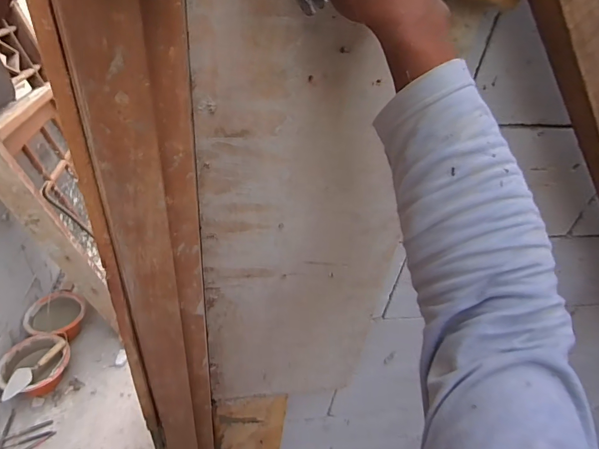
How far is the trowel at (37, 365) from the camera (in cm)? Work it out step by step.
Endpoints: (0, 378), (69, 351)
Real span: about 32.9 cm
Apparent span = sqrt((69 - 0)^2 + (378 - 351)^2) = 74 px
Focal length: about 350 px
Distance from the camera = focal length * real span / apparent span = 350 * 32.9 / 74 = 155.6 cm
